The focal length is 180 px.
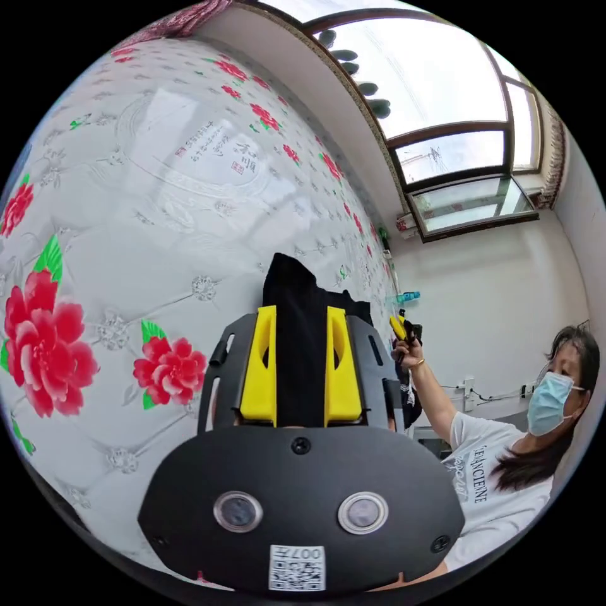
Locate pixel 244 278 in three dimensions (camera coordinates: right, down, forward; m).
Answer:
(-0.088, -0.045, 0.246)

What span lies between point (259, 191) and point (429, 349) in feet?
5.769

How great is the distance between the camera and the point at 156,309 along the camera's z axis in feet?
0.470

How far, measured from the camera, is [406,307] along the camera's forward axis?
5.304ft

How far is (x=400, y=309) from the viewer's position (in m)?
1.584

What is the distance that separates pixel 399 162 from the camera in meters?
1.156

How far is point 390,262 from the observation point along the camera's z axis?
170.7 centimetres

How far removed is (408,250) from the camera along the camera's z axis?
5.480ft

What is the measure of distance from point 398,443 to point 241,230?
299mm

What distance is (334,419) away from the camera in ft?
0.201

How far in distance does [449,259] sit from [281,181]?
1796 mm

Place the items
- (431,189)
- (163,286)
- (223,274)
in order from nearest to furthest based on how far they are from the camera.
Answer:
(163,286), (223,274), (431,189)

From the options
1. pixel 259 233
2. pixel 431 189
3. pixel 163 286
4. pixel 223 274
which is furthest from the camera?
pixel 431 189

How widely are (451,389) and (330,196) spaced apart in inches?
69.02

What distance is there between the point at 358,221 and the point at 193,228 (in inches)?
38.09

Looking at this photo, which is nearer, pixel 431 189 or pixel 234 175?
pixel 234 175

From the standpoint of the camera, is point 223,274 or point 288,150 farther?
point 288,150

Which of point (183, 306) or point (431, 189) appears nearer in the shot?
point (183, 306)

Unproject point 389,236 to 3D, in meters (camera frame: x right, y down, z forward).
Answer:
(0.961, -0.821, 1.787)

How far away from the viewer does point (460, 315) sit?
1248 millimetres

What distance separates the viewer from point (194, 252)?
0.615ft

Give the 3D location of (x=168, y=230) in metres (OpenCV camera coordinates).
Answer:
(-0.161, -0.092, 0.160)

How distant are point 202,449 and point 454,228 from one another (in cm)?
183.3
